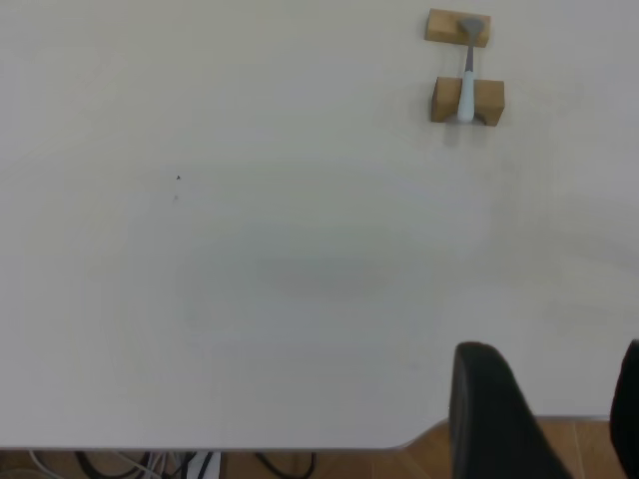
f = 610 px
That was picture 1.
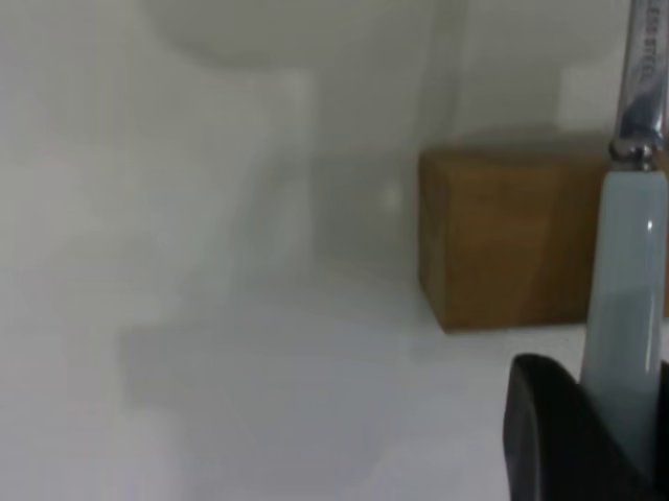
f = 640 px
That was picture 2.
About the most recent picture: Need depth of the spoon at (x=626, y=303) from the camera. 9.3 cm
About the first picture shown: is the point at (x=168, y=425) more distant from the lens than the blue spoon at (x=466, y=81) No
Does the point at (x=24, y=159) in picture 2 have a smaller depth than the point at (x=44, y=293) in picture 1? Yes
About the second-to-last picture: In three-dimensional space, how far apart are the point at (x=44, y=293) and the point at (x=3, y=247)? 5.9 cm
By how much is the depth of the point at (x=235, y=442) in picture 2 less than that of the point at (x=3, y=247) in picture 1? 36.1 cm
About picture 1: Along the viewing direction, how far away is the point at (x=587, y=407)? 45.6 cm
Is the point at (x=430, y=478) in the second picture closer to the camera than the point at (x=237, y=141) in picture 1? Yes
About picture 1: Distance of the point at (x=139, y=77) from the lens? 59.2 cm
